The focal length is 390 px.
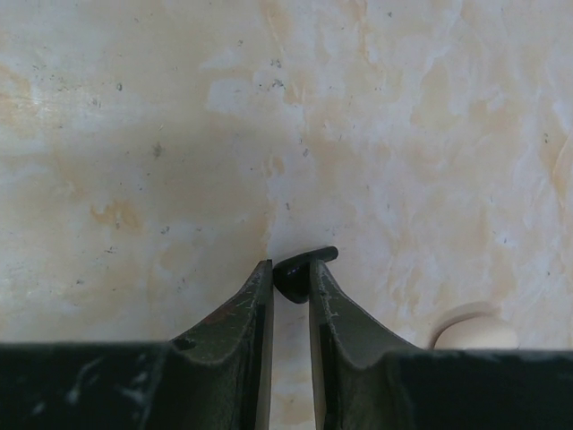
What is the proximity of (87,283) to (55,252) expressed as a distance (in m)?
0.014

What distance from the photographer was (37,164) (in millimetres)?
117

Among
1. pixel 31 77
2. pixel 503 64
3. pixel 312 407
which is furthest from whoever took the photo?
pixel 503 64

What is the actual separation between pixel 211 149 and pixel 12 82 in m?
0.059

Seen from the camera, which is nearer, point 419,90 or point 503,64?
point 419,90

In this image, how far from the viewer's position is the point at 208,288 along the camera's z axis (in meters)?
0.145

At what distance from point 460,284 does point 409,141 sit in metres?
0.086

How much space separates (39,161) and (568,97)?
27.2 cm

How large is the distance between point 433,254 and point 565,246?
12.1 cm

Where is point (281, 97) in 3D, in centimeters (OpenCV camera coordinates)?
(-0.2, -4.4, 14.7)

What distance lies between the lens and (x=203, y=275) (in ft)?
0.472

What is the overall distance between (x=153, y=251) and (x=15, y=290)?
1.61 inches

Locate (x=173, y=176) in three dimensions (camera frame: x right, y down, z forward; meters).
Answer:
(-0.039, -0.013, 0.134)

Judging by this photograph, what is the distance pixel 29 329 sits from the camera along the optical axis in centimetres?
12.3

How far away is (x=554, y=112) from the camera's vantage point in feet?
0.722

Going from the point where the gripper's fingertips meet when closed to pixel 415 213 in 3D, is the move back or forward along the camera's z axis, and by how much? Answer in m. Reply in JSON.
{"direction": "forward", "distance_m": 0.035}

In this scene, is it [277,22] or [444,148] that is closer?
[277,22]

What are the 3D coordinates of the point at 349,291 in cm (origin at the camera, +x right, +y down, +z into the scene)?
(2.9, 3.5, 17.4)

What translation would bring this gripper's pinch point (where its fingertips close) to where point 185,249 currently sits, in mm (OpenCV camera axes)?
(-39, -9, -9)

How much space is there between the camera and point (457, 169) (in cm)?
19.2

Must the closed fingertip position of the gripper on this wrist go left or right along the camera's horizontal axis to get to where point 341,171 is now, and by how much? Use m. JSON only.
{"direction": "right", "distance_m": 0.021}

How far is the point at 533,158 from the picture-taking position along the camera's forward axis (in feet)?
0.713

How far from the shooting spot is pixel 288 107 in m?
0.149

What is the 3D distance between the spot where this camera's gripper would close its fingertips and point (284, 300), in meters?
0.018

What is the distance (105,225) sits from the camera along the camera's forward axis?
0.418 ft

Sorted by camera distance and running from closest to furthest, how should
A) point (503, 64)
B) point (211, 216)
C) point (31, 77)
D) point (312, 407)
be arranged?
point (31, 77)
point (211, 216)
point (312, 407)
point (503, 64)

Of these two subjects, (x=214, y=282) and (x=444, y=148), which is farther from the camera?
(x=444, y=148)
